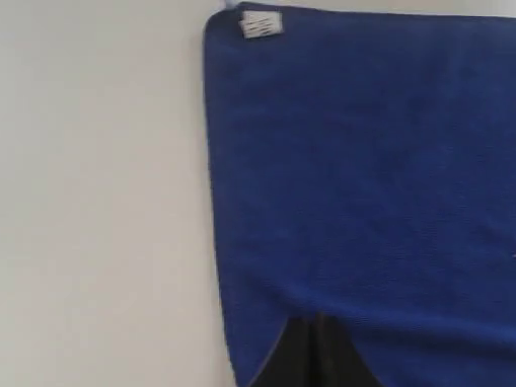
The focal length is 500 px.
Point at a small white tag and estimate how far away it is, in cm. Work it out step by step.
Location: (259, 24)
Edges: (240, 24), (281, 24)
Apparent span = 281 - 240 = 41 px
True span: about 2.9 cm
Depth = focal length * true span / apparent span = 500 * 2.9 / 41 = 35.4 cm
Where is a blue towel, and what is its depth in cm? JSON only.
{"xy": [421, 174], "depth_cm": 34.5}
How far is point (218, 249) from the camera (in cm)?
30.1
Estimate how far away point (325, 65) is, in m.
0.355
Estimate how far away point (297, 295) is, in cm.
30.2
